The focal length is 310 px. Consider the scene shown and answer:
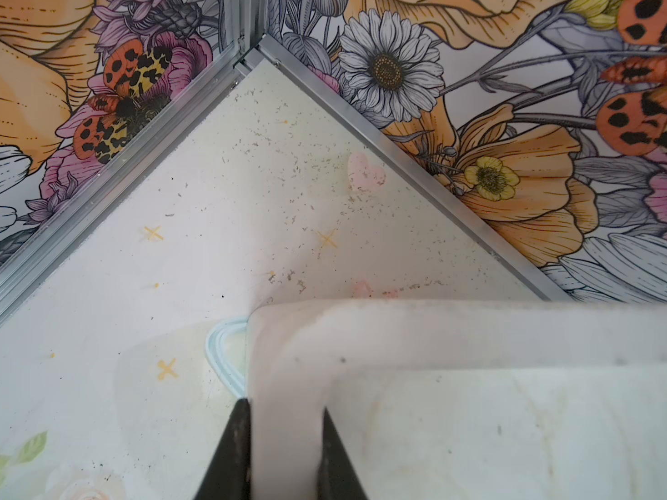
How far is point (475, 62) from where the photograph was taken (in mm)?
299

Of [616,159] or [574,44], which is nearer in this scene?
[574,44]

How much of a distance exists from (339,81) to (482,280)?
0.292 m

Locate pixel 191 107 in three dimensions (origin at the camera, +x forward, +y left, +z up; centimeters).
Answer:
(35.5, 17.8, 16.7)

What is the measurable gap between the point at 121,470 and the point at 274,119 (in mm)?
391

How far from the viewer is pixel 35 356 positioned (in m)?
0.265

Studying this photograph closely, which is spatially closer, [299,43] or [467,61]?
[467,61]

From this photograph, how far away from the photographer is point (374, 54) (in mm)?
352

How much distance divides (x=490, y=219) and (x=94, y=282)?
0.469 m

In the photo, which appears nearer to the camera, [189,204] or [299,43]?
[189,204]

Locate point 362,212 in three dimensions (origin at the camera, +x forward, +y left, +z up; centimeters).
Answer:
(37.9, -3.1, 4.2)

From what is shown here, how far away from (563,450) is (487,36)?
0.930ft

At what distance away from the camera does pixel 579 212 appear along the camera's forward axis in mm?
352

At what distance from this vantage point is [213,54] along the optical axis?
362mm

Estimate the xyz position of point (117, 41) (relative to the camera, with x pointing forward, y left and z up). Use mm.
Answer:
(251, 199, 181)

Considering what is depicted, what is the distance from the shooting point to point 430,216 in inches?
15.83

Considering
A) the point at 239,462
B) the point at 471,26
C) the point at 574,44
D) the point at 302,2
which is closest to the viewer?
the point at 239,462

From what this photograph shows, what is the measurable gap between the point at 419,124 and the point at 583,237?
0.669ft

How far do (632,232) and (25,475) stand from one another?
60.9 centimetres

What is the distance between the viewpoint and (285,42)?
405 millimetres

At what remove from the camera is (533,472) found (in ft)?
0.444

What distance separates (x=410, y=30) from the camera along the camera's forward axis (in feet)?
1.022

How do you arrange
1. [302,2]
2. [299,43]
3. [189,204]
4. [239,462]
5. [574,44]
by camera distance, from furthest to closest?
1. [299,43]
2. [302,2]
3. [189,204]
4. [574,44]
5. [239,462]
